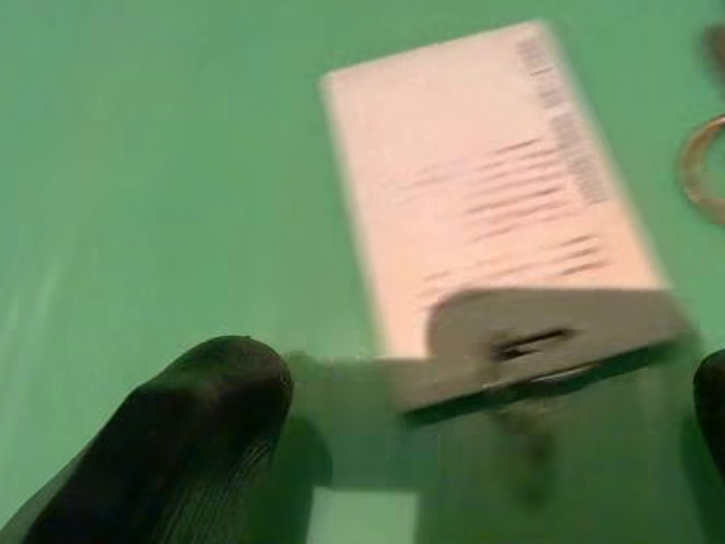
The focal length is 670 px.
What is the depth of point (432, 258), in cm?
11.5
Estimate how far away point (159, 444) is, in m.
0.068
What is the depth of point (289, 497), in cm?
10.9
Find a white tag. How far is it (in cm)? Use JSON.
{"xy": [479, 172], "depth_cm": 12.0}
